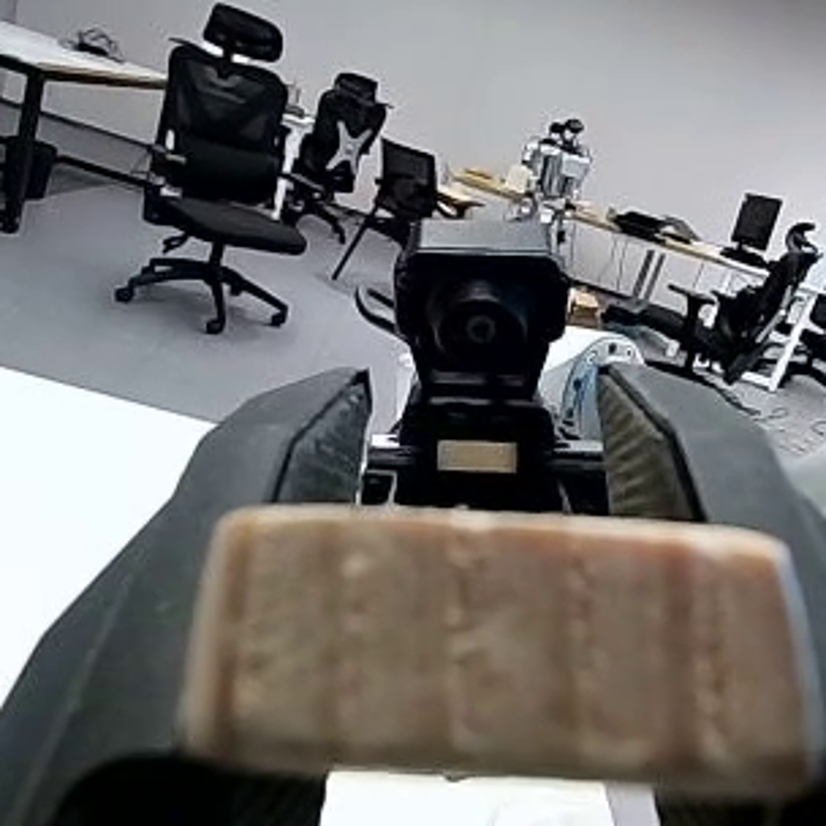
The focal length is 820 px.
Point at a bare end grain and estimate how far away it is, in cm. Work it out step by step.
Position in the image: (362, 639)
Edges: (193, 630), (814, 667)
Size in the image = √((814 - 193)² + (667 - 630)²) = 622 px
True size ≈ 4.1 cm
Depth = focal length × true size / size in the image = 820 × 4.1 / 622 = 5.4 cm
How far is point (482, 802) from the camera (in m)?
0.413
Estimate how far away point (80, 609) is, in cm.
6.5
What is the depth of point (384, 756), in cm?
5.0
